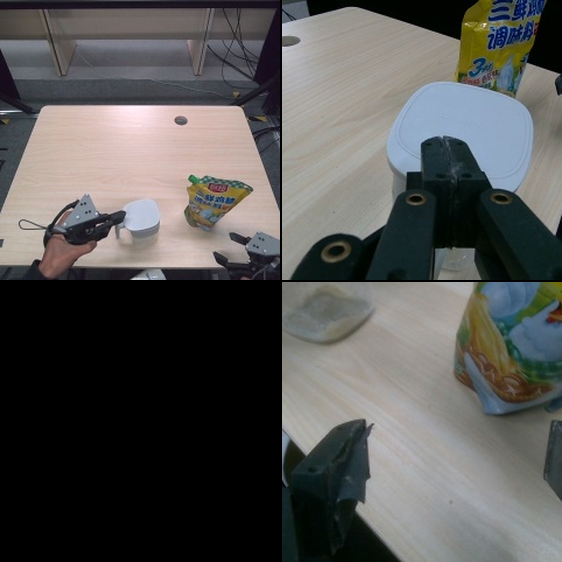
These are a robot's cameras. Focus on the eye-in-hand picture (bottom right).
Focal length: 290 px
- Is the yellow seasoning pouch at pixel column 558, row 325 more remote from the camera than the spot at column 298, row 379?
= nope
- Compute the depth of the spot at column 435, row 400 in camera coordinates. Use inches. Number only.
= 7.3
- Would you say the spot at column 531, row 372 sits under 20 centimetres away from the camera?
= yep
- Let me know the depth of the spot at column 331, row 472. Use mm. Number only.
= 66
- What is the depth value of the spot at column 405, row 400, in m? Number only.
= 0.187
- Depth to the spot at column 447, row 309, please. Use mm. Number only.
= 245
